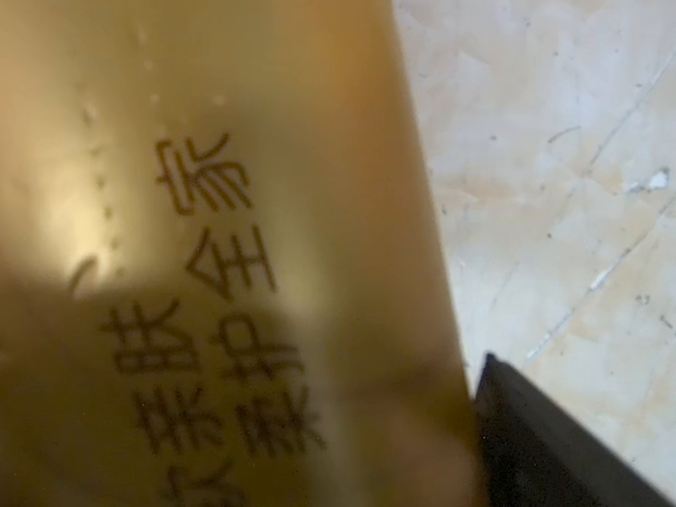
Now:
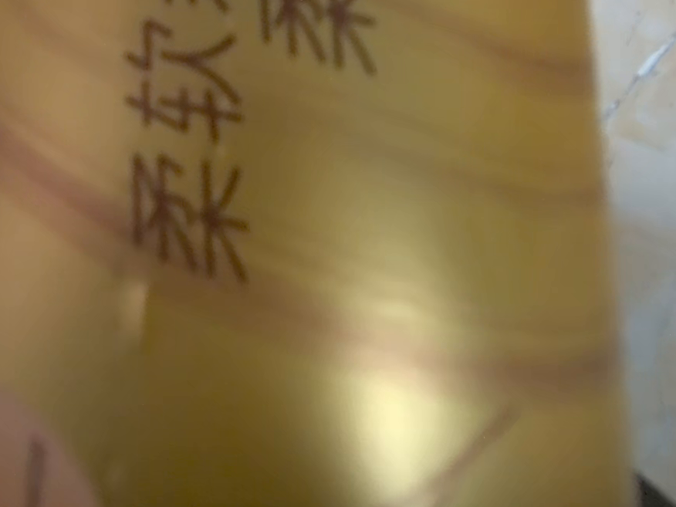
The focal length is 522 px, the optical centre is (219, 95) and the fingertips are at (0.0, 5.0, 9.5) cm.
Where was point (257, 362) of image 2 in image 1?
out of view
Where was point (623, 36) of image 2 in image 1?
[586, 259]
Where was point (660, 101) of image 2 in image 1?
[602, 306]
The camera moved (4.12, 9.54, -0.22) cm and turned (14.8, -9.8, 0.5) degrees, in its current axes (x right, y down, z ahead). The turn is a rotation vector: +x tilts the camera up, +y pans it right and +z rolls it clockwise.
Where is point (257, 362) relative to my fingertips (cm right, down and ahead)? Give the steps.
In image 1: out of view, so can't triangulate
Depth ≈ 5.1 cm
Right of the camera ≈ 0.4 cm
Down from the camera ≈ 2.4 cm
From the fingertips = (right, down, depth) - fingertips = (0.4, 2.4, 5.1) - (0.0, 5.0, 9.5) = (0.4, -2.6, -4.4) cm
If I closed now, would that point be between the fingertips? no
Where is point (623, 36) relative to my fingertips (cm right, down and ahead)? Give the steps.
In image 1: (586, 259)
Lens distortion: small
Without the rotation = (586, 259) rotated by (-14.8, 9.8, -0.5) degrees = (812, 466)
Disparity in y = 466 - 36 = 430 px
Pixels from centre = 466 - 95 = 371 px
Depth = (focal length * move down - pixels from centre * move ahead) / disparity = (522 * 9.54 - 371 * (-0.22)) / 430 = (4979.88 - (-81.62)) / 430 = 5061.5 / 430 = 11.8 cm
Right of the camera = (x - centre x) * depth / focal length = (623 - 219) * 11.8 / 522 = 9.1 cm
Down from the camera = (y - centre y) * depth / focal length = (36 - 95) * 11.8 / 522 = -1.3 cm
From the fingertips = (right, down, depth) - fingertips = (9.1, -1.3, 11.8) - (0.0, 5.0, 9.5) = (9.1, -6.3, 2.3) cm
If I closed now, would that point be between the fingertips? no
